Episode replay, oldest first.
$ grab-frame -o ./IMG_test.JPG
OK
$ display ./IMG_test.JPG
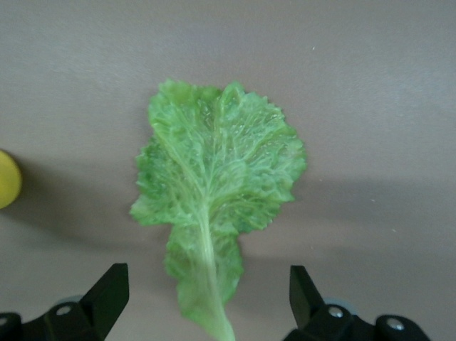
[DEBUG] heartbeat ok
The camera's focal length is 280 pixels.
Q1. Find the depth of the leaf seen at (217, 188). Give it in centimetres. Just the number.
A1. 18.5

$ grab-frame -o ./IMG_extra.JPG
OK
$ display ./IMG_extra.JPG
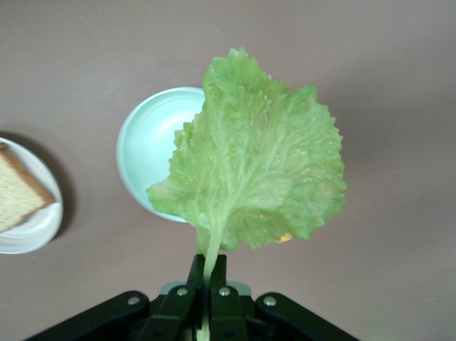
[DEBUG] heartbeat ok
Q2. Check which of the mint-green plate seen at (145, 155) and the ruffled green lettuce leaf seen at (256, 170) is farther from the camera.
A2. mint-green plate

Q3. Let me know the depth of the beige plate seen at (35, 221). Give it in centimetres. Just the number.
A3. 44.6

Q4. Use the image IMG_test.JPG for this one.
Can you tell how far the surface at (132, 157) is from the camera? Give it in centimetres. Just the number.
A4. 20.1

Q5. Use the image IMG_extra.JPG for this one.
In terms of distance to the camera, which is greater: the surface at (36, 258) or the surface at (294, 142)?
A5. surface at (36, 258)

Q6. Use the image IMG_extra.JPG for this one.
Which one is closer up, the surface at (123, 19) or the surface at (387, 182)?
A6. surface at (123, 19)

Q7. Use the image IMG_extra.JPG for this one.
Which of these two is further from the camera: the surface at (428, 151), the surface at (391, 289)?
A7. surface at (391, 289)

